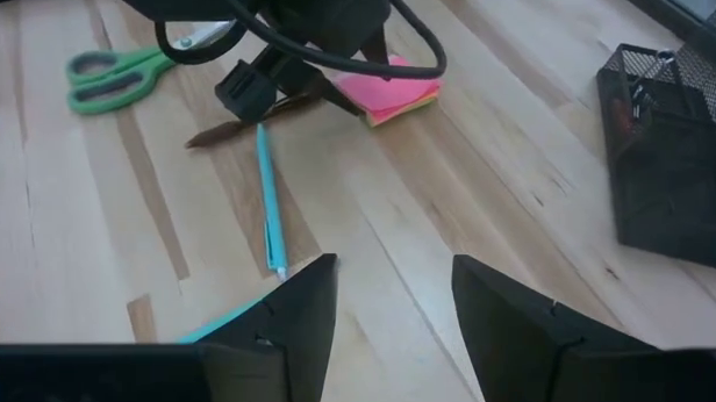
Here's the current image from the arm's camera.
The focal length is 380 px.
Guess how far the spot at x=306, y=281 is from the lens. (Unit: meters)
Approx. 0.084m.
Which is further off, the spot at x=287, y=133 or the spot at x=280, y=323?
The spot at x=287, y=133.
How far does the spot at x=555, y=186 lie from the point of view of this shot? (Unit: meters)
Approx. 0.324m.
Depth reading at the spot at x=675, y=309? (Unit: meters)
Approx. 0.276m.
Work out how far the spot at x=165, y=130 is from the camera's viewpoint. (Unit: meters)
Approx. 0.329m.
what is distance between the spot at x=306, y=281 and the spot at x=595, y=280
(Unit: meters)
Approx. 0.281m.
